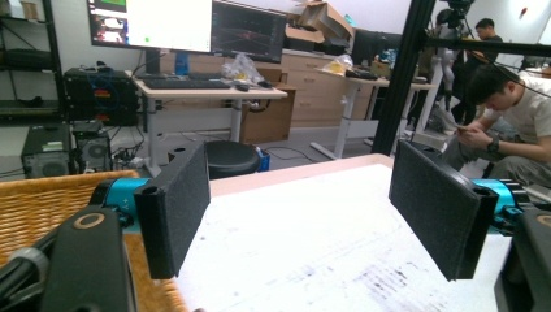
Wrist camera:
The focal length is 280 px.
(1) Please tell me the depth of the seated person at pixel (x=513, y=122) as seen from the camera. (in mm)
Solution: 1594
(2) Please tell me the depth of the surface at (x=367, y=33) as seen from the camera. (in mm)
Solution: 3017
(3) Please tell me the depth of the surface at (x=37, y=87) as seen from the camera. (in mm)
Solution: 2363
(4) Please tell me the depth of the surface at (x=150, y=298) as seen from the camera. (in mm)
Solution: 247
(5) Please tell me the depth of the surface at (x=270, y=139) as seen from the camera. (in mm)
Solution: 2682
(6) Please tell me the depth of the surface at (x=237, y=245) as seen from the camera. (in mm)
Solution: 382
